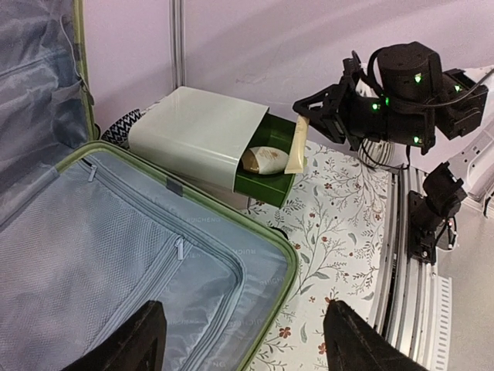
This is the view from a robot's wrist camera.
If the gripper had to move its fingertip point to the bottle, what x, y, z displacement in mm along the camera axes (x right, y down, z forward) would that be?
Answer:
(34, -89, 347)
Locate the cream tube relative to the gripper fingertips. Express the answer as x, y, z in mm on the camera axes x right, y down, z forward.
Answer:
(74, -101, 270)
